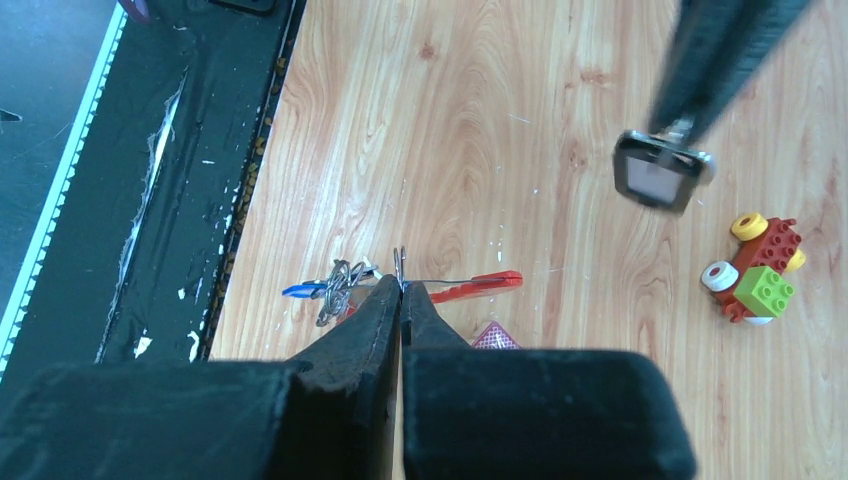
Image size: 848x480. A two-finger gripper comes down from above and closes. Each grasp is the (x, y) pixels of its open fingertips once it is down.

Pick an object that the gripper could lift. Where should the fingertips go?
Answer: [[723, 244], [791, 279]]

